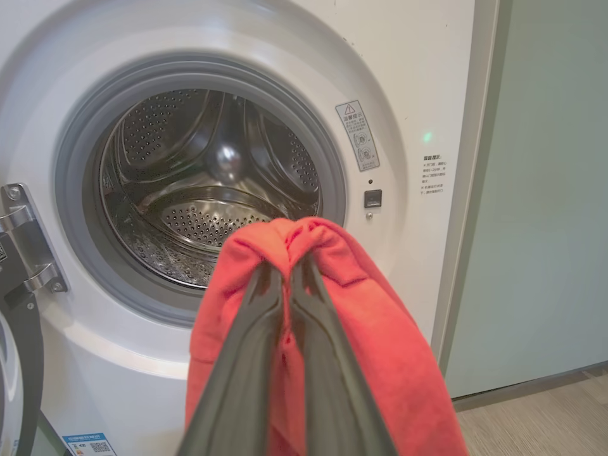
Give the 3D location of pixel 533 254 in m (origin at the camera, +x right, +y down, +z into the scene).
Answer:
(0.333, 0.038, 0.457)

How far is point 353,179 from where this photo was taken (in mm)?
375

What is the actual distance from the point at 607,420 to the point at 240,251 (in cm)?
87.4

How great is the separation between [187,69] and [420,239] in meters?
0.331

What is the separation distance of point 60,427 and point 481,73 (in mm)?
754

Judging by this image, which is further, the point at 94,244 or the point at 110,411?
the point at 110,411

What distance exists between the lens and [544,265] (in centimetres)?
47.1

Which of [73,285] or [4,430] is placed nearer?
[4,430]

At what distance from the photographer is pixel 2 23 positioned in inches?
9.81

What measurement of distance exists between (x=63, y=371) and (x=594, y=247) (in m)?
0.795

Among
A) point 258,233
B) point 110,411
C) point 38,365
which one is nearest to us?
point 258,233

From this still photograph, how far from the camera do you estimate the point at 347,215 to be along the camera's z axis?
39.6 centimetres

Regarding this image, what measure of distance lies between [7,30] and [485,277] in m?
0.616

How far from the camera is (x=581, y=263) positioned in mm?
486

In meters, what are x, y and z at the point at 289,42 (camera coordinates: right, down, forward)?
(-0.015, -0.182, 0.299)

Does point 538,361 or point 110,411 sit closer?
point 110,411

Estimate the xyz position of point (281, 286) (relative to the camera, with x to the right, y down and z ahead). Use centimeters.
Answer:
(-0.7, 1.7, 9.0)

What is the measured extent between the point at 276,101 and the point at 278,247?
0.263 m

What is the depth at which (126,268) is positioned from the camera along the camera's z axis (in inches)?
15.80

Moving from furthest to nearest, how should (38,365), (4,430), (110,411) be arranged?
(110,411) → (38,365) → (4,430)

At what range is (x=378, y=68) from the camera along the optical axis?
0.309 meters

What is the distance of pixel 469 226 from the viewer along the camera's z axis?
42.1 cm

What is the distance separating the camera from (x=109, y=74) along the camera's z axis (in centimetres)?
29.3
